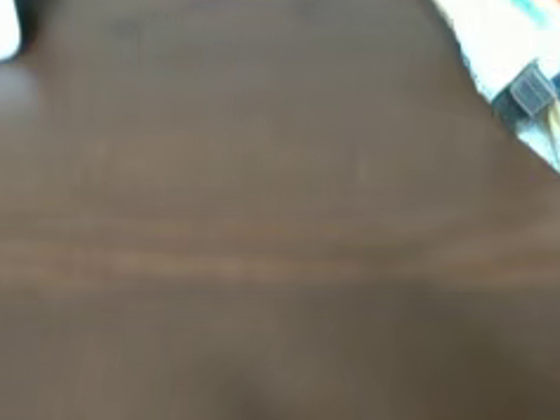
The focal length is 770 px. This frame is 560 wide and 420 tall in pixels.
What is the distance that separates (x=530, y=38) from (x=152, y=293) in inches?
10.05

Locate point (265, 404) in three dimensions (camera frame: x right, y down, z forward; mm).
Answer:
(-7, 80, 326)

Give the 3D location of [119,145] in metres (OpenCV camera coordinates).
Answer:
(-0.097, -0.039, 0.449)

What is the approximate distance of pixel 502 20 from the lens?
1.494ft

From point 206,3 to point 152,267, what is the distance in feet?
0.855

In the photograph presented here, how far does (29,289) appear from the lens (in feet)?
1.223

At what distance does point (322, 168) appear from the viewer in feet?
1.405

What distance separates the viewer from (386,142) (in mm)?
443

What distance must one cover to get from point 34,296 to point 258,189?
13.1 centimetres

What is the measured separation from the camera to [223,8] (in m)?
0.558

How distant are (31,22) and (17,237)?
23.0cm

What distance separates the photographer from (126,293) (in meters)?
0.370

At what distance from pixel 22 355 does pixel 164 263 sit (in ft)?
0.267

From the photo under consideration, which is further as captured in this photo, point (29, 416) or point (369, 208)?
point (369, 208)

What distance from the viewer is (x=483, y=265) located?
377 mm

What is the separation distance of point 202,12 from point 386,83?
156 millimetres

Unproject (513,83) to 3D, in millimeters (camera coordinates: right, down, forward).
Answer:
(119, -66, 411)

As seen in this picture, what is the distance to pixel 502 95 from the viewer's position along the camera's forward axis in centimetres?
43.2

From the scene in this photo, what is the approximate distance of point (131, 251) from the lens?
1.274 ft
